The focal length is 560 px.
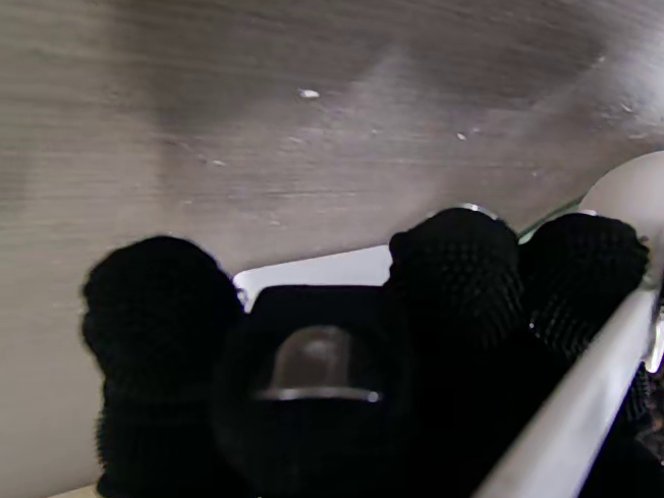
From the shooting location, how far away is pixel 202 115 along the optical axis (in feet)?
0.338

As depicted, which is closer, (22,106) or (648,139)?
(22,106)

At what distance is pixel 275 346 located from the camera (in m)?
0.062

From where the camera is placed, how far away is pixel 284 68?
3.87 inches

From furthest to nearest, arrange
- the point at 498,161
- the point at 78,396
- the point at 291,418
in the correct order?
the point at 78,396 → the point at 498,161 → the point at 291,418

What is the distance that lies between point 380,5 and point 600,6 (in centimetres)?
5.0

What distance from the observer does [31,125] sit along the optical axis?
94mm

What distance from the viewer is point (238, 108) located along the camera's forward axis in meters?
0.104

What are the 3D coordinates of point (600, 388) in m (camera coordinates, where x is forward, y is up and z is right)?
(0.061, -0.016, 0.031)

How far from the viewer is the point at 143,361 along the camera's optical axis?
0.235ft

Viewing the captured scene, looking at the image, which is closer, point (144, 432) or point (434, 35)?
point (144, 432)

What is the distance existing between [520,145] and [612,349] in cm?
9.7

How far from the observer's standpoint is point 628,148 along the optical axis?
180 millimetres

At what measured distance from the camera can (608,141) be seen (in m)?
0.169

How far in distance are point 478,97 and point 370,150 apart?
2.7 cm

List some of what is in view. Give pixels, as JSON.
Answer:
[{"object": "spoon", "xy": [570, 388]}]

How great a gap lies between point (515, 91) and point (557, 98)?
1.6 cm

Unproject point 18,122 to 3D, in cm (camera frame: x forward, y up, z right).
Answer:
(9.3, 1.9, -4.6)
